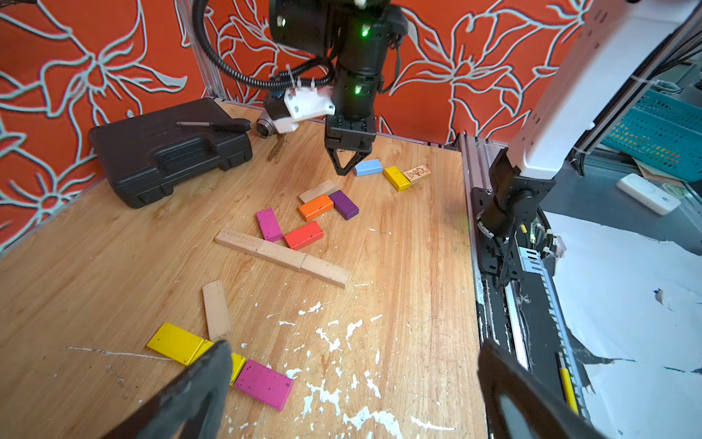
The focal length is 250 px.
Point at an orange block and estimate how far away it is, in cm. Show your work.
Position in the image: (320, 205)
Edges: (301, 215), (331, 199)
Span in pixels = √((331 - 301)² + (215 - 199)²) = 34 px
Physical span ≈ 6.2 cm
Depth = focal length · physical span / span in pixels = 250 · 6.2 / 34 = 45.6 cm
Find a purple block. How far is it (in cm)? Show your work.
Position in the image: (261, 383)
Edges: (240, 372), (288, 396)
Span in pixels = √((288 - 240)² + (396 - 372)²) = 54 px
Physical span ≈ 6.2 cm
Depth = focal length · physical span / span in pixels = 250 · 6.2 / 54 = 28.7 cm
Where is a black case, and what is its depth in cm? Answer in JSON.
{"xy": [152, 153], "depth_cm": 43.6}
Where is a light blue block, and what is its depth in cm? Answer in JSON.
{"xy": [369, 167], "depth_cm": 54.8}
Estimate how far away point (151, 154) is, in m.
0.434
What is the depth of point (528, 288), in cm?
40.7
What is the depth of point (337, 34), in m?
0.280
